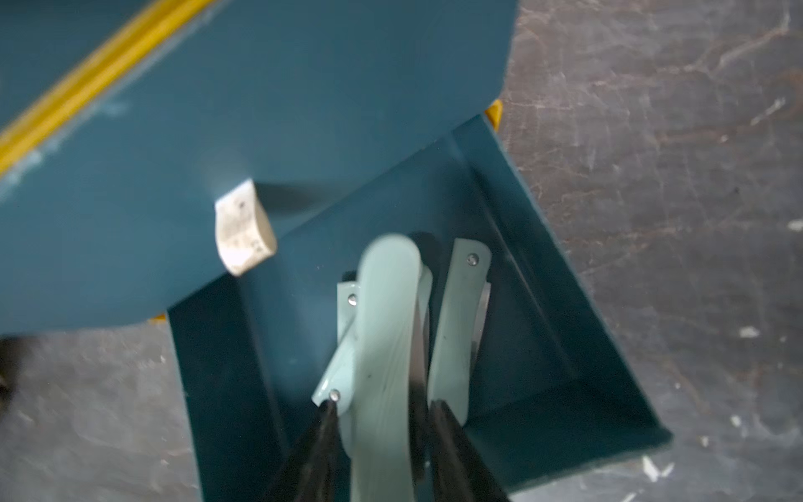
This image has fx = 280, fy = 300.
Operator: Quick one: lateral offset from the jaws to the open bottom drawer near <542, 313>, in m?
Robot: Right 0.084 m.
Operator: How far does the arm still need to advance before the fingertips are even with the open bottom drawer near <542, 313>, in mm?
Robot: 61 mm.
